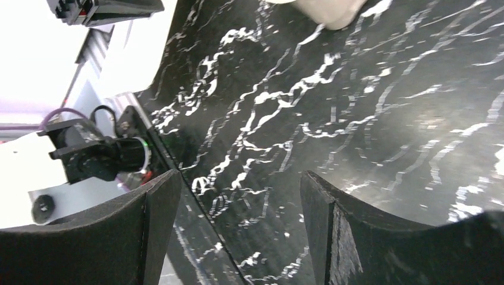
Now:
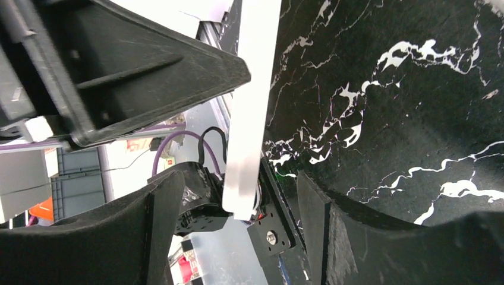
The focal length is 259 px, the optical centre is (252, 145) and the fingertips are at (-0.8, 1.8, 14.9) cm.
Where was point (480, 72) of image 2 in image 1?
[262, 39]
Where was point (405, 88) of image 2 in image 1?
[235, 53]
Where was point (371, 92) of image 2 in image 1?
[219, 59]
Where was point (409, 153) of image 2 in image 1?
[240, 87]
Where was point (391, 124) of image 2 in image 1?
[230, 74]
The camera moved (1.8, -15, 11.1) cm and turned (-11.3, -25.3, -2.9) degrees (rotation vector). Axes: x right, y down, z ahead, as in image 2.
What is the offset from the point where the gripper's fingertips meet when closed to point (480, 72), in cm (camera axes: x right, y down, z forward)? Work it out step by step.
In image 1: (262, 39)
Lens distortion: small
Corrected for the turn = (262, 39) rotated by (11.3, 25.3, 2.9) degrees = (406, -45)
Parallax in y = -45 − 72 = -117 px
Pixels from centre = -45 − 145 = -190 px
Depth = (focal length × move down − pixels from centre × move ahead) ÷ parallax = (259 × (-15) − (-190) × 11.1) ÷ (-117) = (-3885 − (-2109)) ÷ (-117) = -1776 ÷ (-117) = 15.2 cm
Right of the camera ≈ 13.6 cm
Down from the camera ≈ -4.3 cm
Offset = (right, down, depth) − fingertips = (13.6, -4.3, 15.2) − (-0.8, 1.8, 14.9) = (14.4, -6.1, 0.3) cm
If I closed now, would that point be between the fingertips? no
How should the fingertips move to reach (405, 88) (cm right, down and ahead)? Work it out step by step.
In image 1: (235, 53)
Lens distortion: small
Corrected for the turn = (235, 53) rotated by (11.3, 25.3, 2.9) degrees = (367, -19)
Parallax in y = -19 − 88 = -107 px
Pixels from centre = -19 − 145 = -164 px
Depth = (focal length × move down − pixels from centre × move ahead) ÷ parallax = (259 × (-15) − (-164) × 11.1) ÷ (-107) = (-3885 − (-1820.4)) ÷ (-107) = -2064.6 ÷ (-107) = 19.3 cm
Right of the camera ≈ 11.6 cm
Down from the camera ≈ -4.3 cm
Offset = (right, down, depth) − fingertips = (11.6, -4.3, 19.3) − (-0.8, 1.8, 14.9) = (12.4, -6.1, 4.4) cm
If I closed now, would that point be between the fingertips? no
